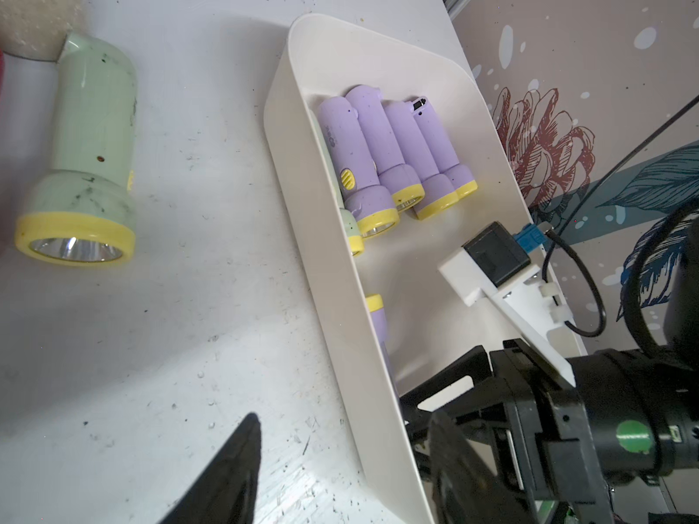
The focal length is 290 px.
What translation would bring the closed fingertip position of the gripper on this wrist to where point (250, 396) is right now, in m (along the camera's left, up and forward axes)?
(0.064, -0.035, 0.100)

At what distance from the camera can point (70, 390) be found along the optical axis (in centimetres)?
14.9

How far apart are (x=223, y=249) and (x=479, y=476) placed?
193 millimetres

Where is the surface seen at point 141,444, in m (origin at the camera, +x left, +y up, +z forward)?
(0.114, -0.093, 0.160)

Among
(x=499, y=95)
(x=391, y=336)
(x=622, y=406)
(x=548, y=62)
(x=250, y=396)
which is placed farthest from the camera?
(x=499, y=95)

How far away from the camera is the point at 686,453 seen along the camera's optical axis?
147mm

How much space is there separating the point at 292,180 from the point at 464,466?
0.629 ft

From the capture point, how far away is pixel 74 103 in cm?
15.0

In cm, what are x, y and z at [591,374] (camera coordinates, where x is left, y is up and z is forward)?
(-13.7, -5.9, 17.1)

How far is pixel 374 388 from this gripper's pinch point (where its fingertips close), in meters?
0.09

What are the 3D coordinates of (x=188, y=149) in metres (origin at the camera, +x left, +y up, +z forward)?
(0.118, 0.077, 0.212)

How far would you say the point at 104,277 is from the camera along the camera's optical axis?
168mm

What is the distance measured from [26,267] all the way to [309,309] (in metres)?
0.17

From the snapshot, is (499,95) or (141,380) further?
(499,95)

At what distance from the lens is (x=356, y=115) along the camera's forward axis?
28.0 centimetres

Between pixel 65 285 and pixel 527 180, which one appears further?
pixel 527 180

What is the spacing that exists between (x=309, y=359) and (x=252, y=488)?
0.458ft

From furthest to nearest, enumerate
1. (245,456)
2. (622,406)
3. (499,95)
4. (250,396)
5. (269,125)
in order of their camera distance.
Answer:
(499,95) → (269,125) → (250,396) → (622,406) → (245,456)

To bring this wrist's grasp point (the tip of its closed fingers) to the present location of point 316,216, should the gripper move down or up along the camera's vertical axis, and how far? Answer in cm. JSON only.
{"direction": "up", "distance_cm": 7.7}

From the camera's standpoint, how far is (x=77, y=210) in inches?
5.20

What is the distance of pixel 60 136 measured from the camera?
0.14 m

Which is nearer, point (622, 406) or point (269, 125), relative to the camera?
point (622, 406)

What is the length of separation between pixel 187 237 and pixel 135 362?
0.252 feet

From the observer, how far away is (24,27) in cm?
15.3

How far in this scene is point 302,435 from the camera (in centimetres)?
21.0

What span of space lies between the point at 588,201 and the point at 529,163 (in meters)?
0.12

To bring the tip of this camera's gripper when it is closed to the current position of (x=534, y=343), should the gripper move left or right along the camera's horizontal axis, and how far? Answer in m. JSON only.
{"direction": "right", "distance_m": 0.106}
